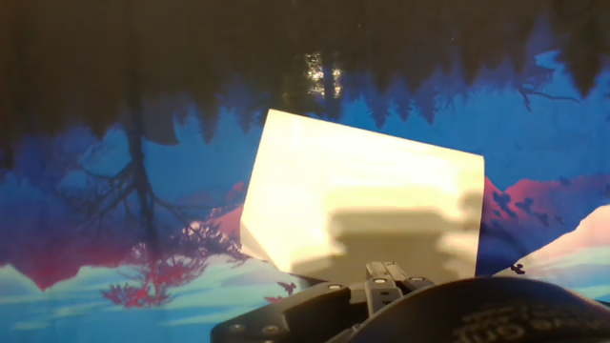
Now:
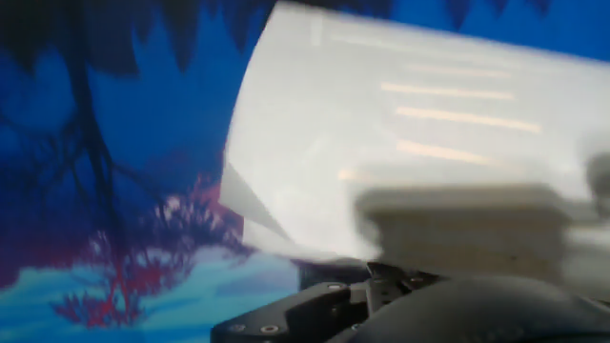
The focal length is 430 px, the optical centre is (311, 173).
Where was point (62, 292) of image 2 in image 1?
[109, 283]
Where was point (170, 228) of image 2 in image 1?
[191, 240]
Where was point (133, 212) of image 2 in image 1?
[166, 230]
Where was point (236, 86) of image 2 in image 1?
[242, 153]
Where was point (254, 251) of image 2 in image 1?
[249, 257]
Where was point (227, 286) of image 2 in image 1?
[227, 281]
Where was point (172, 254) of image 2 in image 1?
[192, 259]
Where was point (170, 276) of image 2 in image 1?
[189, 273]
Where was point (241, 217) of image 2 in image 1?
[239, 236]
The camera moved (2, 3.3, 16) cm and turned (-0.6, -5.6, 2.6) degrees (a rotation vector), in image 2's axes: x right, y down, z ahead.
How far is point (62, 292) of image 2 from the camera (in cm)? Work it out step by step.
In image 1: (109, 283)
Lens distortion: small
With the camera's turn undone = (109, 283) rotated by (0.6, 5.6, -2.6) degrees = (163, 282)
Parallax in x = 163 - 62 = 101 px
Pixels from centre = 163 - 311 = -148 px
Depth = (focal length * move right - pixels from centre * move ahead) / parallax = (430 * 2 - (-148) * 16) / 101 = (860 - (-2368)) / 101 = 3228 / 101 = 32.0 cm
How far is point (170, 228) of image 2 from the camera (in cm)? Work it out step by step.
In image 1: (191, 240)
Lens distortion: small
With the camera's turn undone = (191, 240) rotated by (0.6, 5.6, -2.6) degrees = (238, 238)
Parallax in x = 238 - 170 = 68 px
Pixels from centre = 238 - 311 = -73 px
Depth = (focal length * move right - pixels from centre * move ahead) / parallax = (430 * 2 - (-73) * 16) / 68 = (860 - (-1168)) / 68 = 2028 / 68 = 29.8 cm
